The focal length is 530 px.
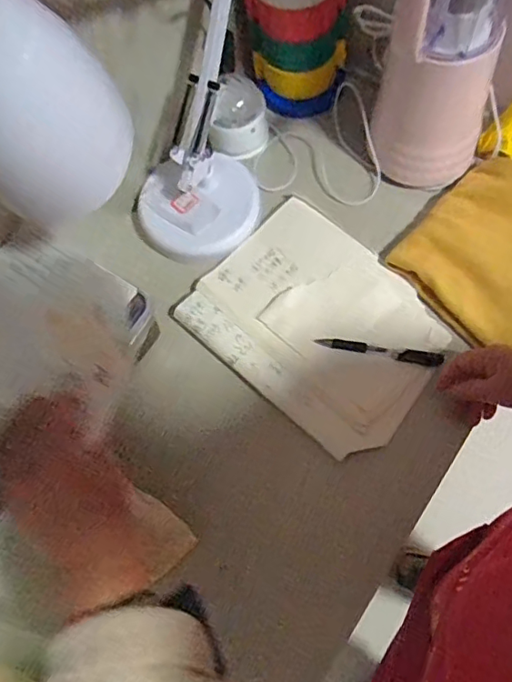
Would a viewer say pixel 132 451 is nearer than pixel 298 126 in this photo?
Yes

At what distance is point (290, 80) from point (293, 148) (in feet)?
0.282

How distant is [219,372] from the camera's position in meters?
0.605

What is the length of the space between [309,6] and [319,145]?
15.0 centimetres

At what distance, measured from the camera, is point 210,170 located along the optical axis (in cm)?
66.5

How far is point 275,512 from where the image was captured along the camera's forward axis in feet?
1.851

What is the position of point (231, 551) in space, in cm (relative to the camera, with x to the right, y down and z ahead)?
(-2.3, 22.0, 54.0)

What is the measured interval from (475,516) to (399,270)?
937 millimetres

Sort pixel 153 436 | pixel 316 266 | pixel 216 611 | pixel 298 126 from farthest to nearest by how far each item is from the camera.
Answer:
pixel 298 126 → pixel 316 266 → pixel 153 436 → pixel 216 611

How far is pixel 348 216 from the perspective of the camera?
0.650 m

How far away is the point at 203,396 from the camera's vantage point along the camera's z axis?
23.35 inches

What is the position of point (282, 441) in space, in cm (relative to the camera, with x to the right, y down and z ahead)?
(3.2, 11.4, 58.3)

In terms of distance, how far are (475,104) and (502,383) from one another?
0.305m

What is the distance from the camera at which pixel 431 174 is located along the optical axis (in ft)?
2.098

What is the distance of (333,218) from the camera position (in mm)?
653

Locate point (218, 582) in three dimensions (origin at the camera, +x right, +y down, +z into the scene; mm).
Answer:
(-35, 244, 523)

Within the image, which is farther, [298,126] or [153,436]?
[298,126]

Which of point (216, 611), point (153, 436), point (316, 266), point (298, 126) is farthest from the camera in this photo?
point (298, 126)

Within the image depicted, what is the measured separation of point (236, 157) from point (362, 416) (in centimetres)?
36.3

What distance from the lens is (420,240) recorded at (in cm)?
60.7

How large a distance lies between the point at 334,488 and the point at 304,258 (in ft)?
0.881

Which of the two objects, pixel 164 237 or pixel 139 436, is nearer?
pixel 139 436

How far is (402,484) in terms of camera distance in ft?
1.854
